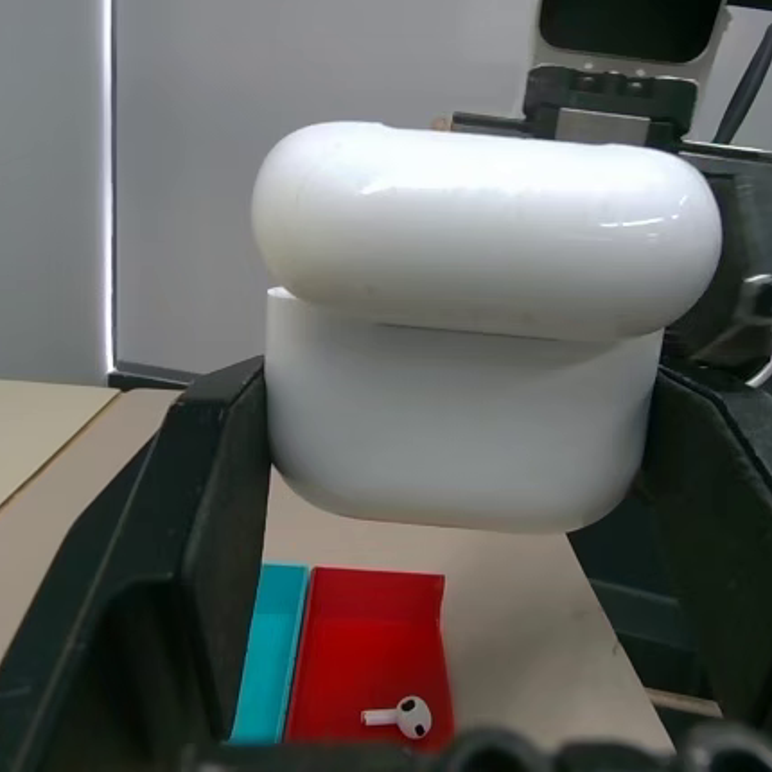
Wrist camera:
grip width for the white case:
2 in
the white case depth estimate:
3 in
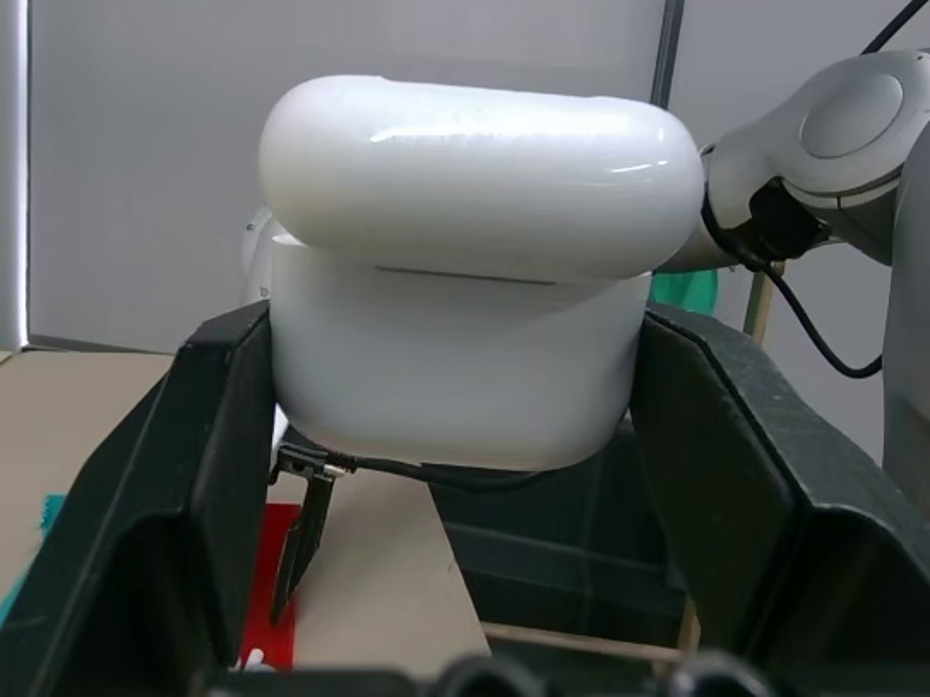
the white case depth estimate:
3 in
